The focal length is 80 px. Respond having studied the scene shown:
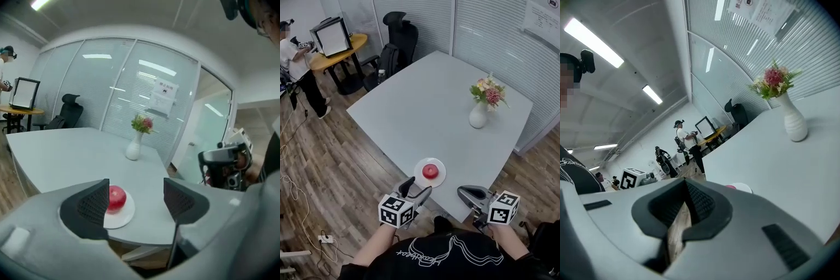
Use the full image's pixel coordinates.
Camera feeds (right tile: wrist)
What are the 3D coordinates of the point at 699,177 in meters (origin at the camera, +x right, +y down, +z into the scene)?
(-0.006, 1.153, 2.469)

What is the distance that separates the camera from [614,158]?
12.787 ft

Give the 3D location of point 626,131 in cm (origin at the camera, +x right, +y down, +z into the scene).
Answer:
(-411.7, -44.2, 356.4)

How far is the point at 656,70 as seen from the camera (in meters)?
2.23

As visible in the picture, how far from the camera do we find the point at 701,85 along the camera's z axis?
195.8 centimetres

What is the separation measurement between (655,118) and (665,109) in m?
0.77

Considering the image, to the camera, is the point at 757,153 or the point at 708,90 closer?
the point at 757,153

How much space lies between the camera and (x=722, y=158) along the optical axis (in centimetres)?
67.8

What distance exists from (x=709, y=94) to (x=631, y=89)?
9.475 feet

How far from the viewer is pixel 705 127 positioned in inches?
78.09

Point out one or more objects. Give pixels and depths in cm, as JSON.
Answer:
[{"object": "plate", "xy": [741, 188], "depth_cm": 28.6}]

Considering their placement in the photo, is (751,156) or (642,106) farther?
(642,106)

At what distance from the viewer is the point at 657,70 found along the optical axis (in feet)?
7.44

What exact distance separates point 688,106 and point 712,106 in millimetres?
2437

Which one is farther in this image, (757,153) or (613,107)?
(613,107)

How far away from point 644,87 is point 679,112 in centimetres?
253.9

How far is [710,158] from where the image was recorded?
0.84 m

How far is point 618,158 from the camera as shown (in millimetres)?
3977
